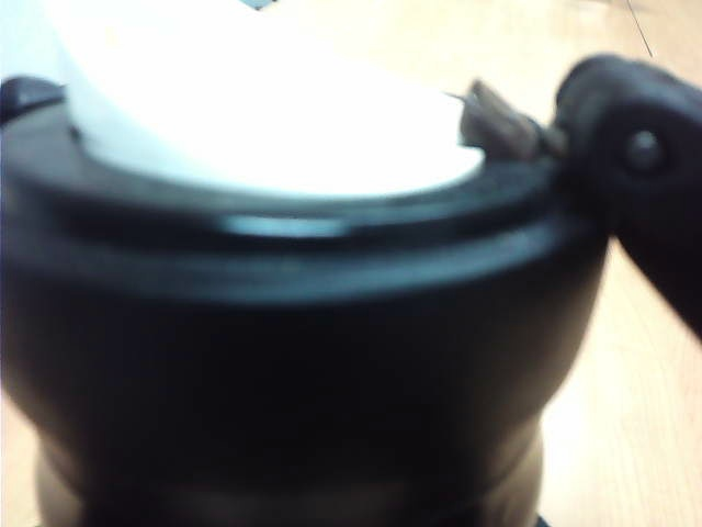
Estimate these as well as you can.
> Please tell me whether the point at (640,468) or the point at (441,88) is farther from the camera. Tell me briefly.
Looks like the point at (441,88).
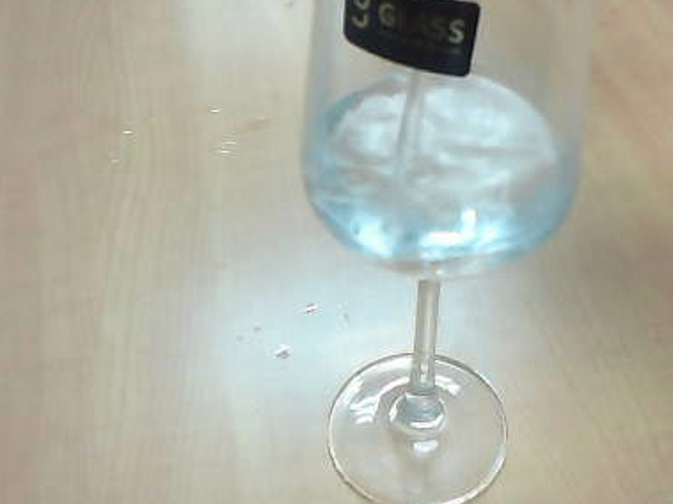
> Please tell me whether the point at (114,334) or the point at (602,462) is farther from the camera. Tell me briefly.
Looks like the point at (114,334).
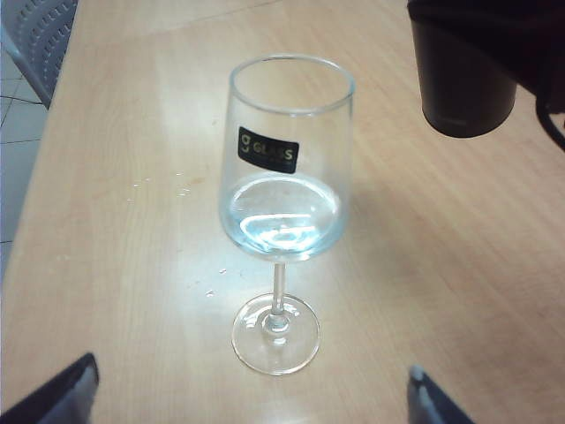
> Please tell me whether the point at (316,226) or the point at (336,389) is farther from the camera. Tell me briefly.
Looks like the point at (336,389).
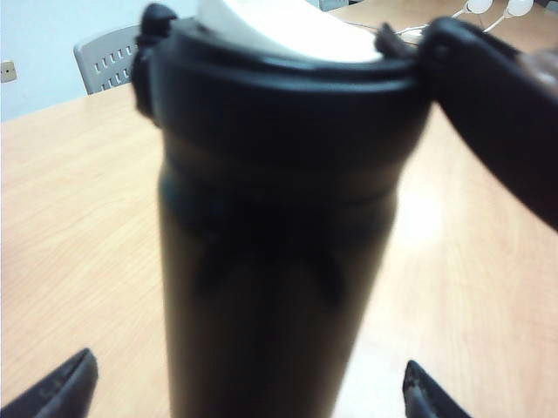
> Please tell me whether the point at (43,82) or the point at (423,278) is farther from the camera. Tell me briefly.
Looks like the point at (43,82).
